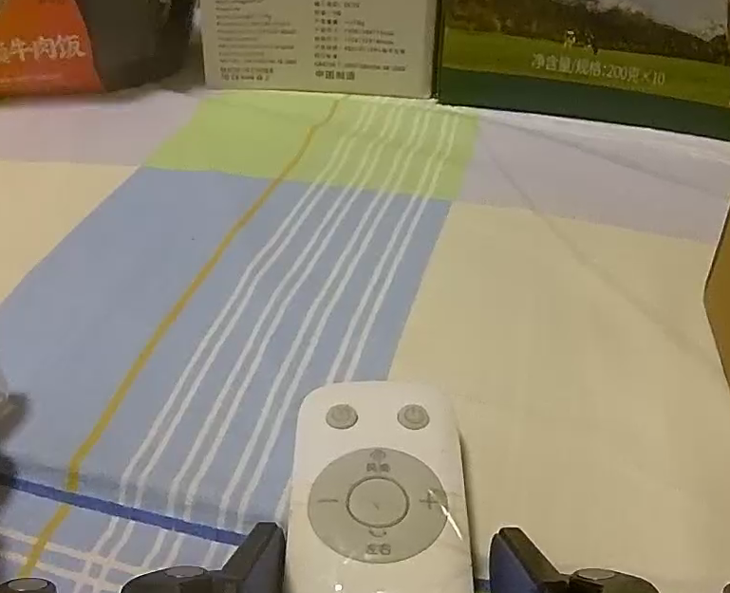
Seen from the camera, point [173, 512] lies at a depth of 16.9cm.
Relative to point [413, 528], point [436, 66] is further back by 23.4cm.
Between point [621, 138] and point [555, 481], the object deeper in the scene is point [621, 138].
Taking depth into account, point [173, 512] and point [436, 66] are 28.1cm apart.
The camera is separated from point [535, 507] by 17.1cm.
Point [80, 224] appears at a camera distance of 27.8cm.
